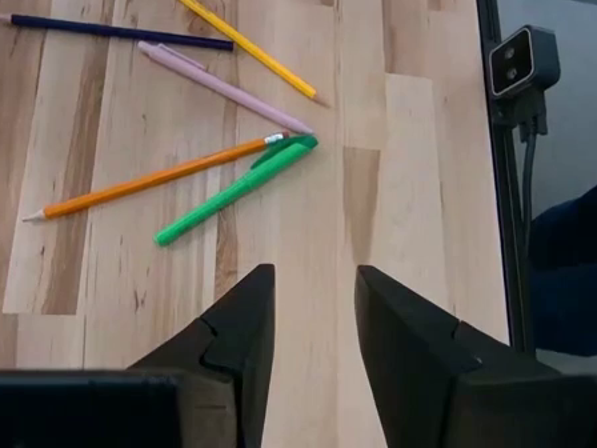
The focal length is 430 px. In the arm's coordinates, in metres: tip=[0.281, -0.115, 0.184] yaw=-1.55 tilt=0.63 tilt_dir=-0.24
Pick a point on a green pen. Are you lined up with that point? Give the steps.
Green pen: at (289, 150)
Where the gripper would land if lowered straight down: (243, 312)
Gap right in the picture: about 0.029 m
Gap up in the picture: about 0.117 m
Picture right, in the arm's axes = (cos(yaw), sin(yaw)) = (cos(-1.55), sin(-1.55)) = (0.021, -1.000)
Picture up, in the arm's axes = (-sin(yaw), cos(yaw)) = (1.000, 0.021)
Move = gap right * picture right + gap up * picture up = 0.029 * (0.021, -1.000) + 0.117 * (1.000, 0.021) = (0.118, -0.027) m
Target = tip + move = (0.281, -0.115) + (0.118, -0.027) = (0.399, -0.142) m
Length of the move = sqrt(0.118^2 + (-0.027)^2) = 0.121 m
Lined up (within 0.02 m)? 0.121 >= 0.02, so no
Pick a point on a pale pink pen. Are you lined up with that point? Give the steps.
Pale pink pen: at (163, 55)
Where the gripper would land if lowered straight down: (243, 312)
Gap right in the picture: about -0.068 m
Gap up in the picture: about 0.189 m
Picture right, in the arm's axes = (cos(yaw), sin(yaw)) = (cos(-1.55), sin(-1.55)) = (0.021, -1.000)
Picture up, in the arm's axes = (-sin(yaw), cos(yaw)) = (1.000, 0.021)
Move = gap right * picture right + gap up * picture up = -0.068 * (0.021, -1.000) + 0.189 * (1.000, 0.021) = (0.188, 0.072) m
Target = tip + move = (0.281, -0.115) + (0.188, 0.072) = (0.469, -0.043) m
Length of the move = sqrt(0.188^2 + 0.072^2) = 0.201 m
Lined up (within 0.02 m)? 0.201 >= 0.02, so no
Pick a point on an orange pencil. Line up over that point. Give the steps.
Orange pencil: at (95, 199)
Where the gripper would land if lowered straight down: (243, 312)
Gap right in the picture: about -0.105 m
Gap up in the picture: about 0.074 m
Picture right, in the arm's axes = (cos(yaw), sin(yaw)) = (cos(-1.55), sin(-1.55)) = (0.021, -1.000)
Picture up, in the arm's axes = (-sin(yaw), cos(yaw)) = (1.000, 0.021)
Move = gap right * picture right + gap up * picture up = -0.105 * (0.021, -1.000) + 0.074 * (1.000, 0.021) = (0.072, 0.107) m
Target = tip + move = (0.281, -0.115) + (0.072, 0.107) = (0.353, -0.008) m
Length of the move = sqrt(0.072^2 + 0.107^2) = 0.129 m
Lined up to begin with (within 0.02 m)? 0.129 >= 0.02, so no
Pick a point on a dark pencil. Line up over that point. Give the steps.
Dark pencil: at (20, 20)
Where the gripper would land if lowered straight down: (243, 312)
Gap right in the picture: about -0.171 m
Gap up in the picture: about 0.206 m
Picture right, in the arm's axes = (cos(yaw), sin(yaw)) = (cos(-1.55), sin(-1.55)) = (0.021, -1.000)
Picture up, in the arm's axes = (-sin(yaw), cos(yaw)) = (1.000, 0.021)
Move = gap right * picture right + gap up * picture up = -0.171 * (0.021, -1.000) + 0.206 * (1.000, 0.021) = (0.202, 0.175) m
Target = tip + move = (0.281, -0.115) + (0.202, 0.175) = (0.483, 0.060) m
Length of the move = sqrt(0.202^2 + 0.175^2) = 0.267 m
Lined up to begin with (within 0.02 m)? 0.267 >= 0.02, so no
